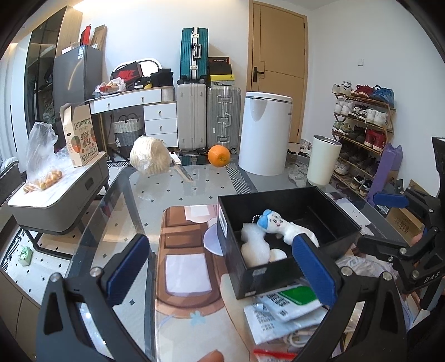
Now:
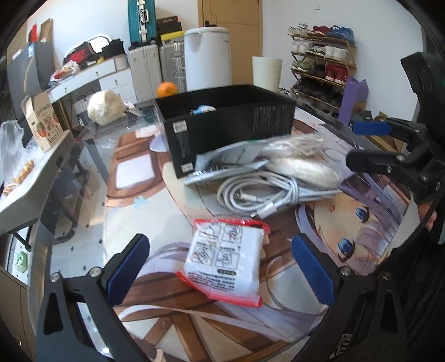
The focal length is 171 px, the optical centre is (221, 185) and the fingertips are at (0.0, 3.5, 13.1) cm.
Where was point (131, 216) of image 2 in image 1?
[187, 331]
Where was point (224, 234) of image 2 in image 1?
out of view
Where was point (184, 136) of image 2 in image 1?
[259, 277]
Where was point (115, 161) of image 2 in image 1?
[162, 249]
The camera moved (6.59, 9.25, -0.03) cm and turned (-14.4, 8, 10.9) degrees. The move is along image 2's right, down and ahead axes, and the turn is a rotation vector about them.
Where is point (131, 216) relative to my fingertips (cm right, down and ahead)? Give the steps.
Match in image 1: (187, 331)
Lens distortion: too large to triangulate
Depth ~ 16.0 cm
Right of the camera ~ -9.5 cm
Down from the camera ~ 3.3 cm
Offset = (right, down, depth) - fingertips = (-9.5, 3.3, 16.0) - (0.0, 3.5, 13.1) = (-9.5, -0.2, 2.9) cm
Would closing now pinch that exact spot? no
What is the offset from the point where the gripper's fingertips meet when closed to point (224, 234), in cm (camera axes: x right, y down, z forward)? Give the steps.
Match in image 1: out of view, so can't triangulate
Depth ~ 12.0 cm
Right of the camera = (x - centre x) * depth / focal length = (224 - 221) * 12.0 / 171 = 0.2 cm
Down from the camera = (y - centre y) * depth / focal length = (234 - 185) * 12.0 / 171 = 3.4 cm
Offset = (right, down, depth) - fingertips = (0.2, 3.4, 12.0) - (0.0, 3.5, 13.1) = (0.2, -0.1, -1.1) cm
Would closing now pinch that exact spot? yes
